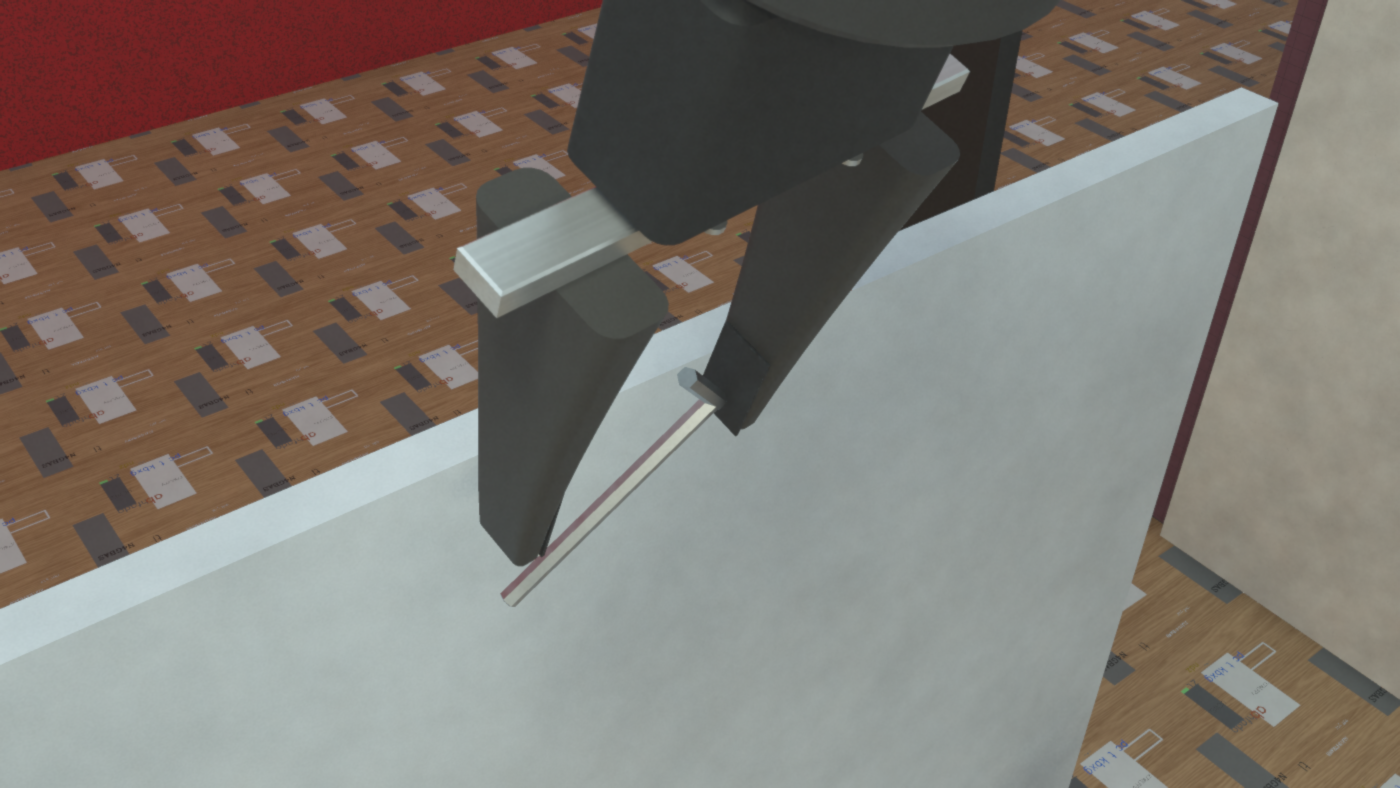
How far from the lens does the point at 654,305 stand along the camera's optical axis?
221 mm

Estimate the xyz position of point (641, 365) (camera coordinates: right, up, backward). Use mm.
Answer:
(-20, 10, -469)

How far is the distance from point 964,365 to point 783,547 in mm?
109

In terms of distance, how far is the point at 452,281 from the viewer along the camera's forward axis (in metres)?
2.191

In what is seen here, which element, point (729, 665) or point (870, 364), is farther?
point (729, 665)

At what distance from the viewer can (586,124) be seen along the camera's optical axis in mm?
215

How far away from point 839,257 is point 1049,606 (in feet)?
1.776

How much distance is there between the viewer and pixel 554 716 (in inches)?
20.77

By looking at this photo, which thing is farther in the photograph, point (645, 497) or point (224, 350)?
point (224, 350)

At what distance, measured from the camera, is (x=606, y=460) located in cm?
47.0

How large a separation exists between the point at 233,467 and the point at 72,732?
4.947ft

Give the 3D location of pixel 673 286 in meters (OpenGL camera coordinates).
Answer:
(-0.042, 0.170, -2.196)

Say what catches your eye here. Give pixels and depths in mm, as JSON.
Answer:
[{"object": "hex key", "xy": [623, 485], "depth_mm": 325}]

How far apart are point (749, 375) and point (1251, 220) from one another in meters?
1.349

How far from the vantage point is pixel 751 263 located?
11.87 inches

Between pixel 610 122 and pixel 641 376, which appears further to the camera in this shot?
pixel 641 376

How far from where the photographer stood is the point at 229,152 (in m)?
2.503

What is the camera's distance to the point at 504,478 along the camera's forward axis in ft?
0.891
